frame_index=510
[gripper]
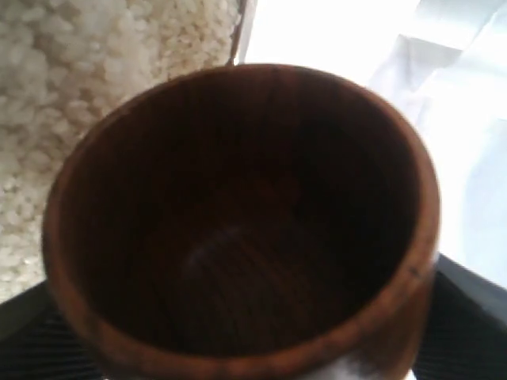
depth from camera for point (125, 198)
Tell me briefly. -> The depth is 10.4 centimetres.
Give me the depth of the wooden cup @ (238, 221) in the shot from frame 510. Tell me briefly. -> Close to 13.1 centimetres.
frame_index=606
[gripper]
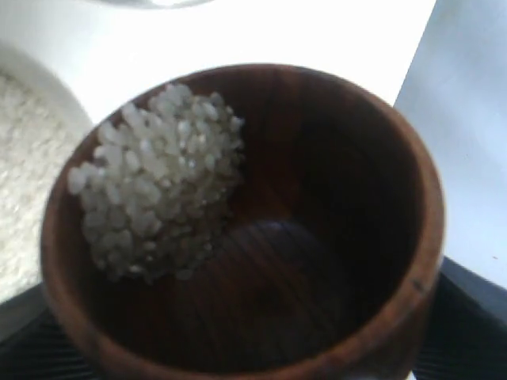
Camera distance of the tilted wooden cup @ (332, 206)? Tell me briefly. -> The tilted wooden cup @ (332, 206) sits about 12.2 centimetres away.
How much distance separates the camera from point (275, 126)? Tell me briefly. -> It's about 11.5 centimetres away.
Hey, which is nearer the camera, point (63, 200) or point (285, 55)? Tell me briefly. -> Point (63, 200) is the nearer one.
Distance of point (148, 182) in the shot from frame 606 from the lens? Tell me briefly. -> Roughly 9.3 centimetres.
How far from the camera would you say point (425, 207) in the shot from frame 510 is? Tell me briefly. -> The camera is 7.6 centimetres from point (425, 207) in the shot from frame 510.
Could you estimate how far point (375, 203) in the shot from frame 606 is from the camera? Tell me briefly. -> Somewhere near 10.4 centimetres.
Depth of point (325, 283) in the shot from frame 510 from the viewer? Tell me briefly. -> Its depth is about 12.3 centimetres.
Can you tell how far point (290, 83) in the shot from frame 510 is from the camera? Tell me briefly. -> Around 10.6 centimetres.
